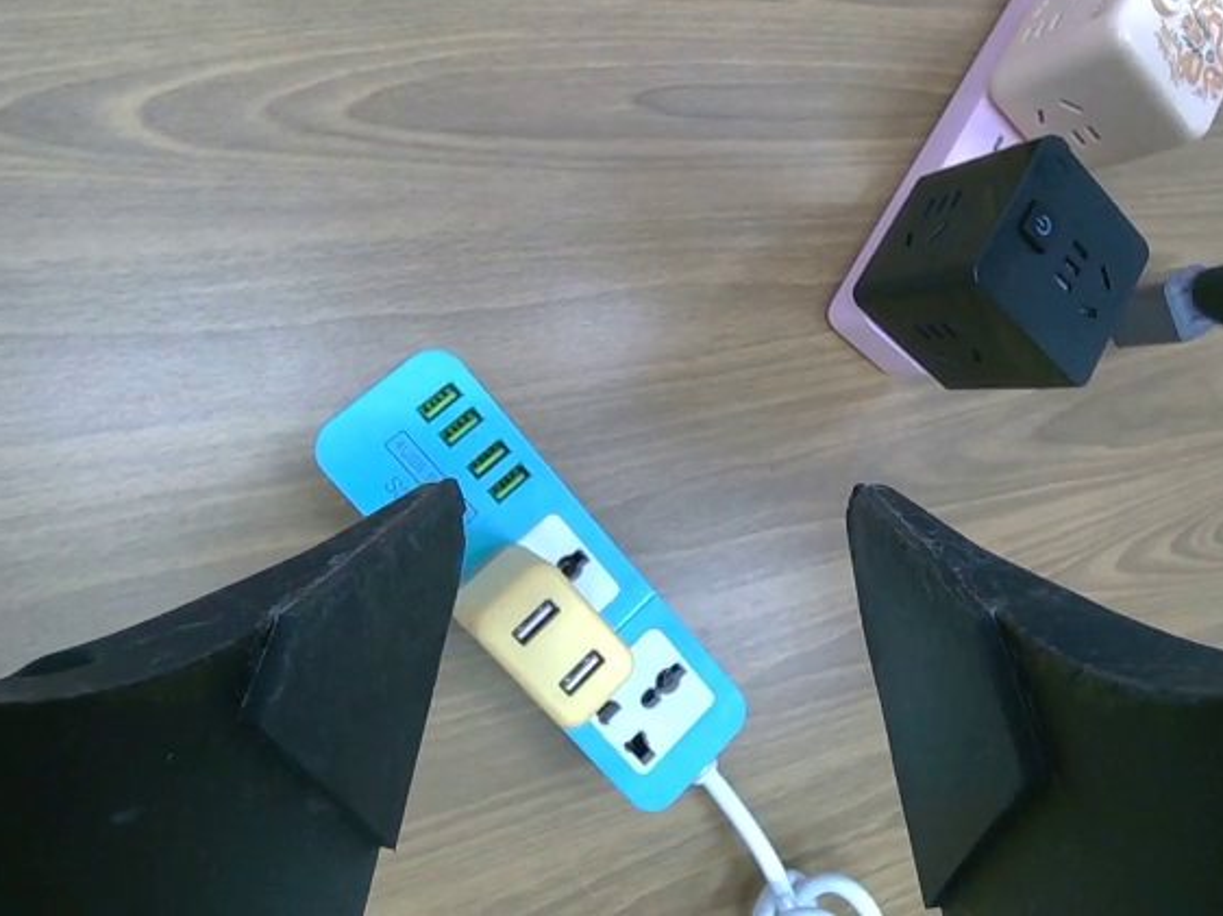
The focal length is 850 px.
For the pink power strip to come early in a sideways sweep across the picture, which side should the sweep start on, right or left?
a) left
b) right
b
Which side edge, right or left, could the black adapter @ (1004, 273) reach with the shorter sideways trip?
a) right
b) left
a
If the frame stays fixed, which way must the picture move to put the pink power strip in the centre, right or left?
a) right
b) left
b
Moving your eyes downward from the top of the picture, which do you hit first: the plug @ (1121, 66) or the black adapter?
a) the black adapter
b) the plug
b
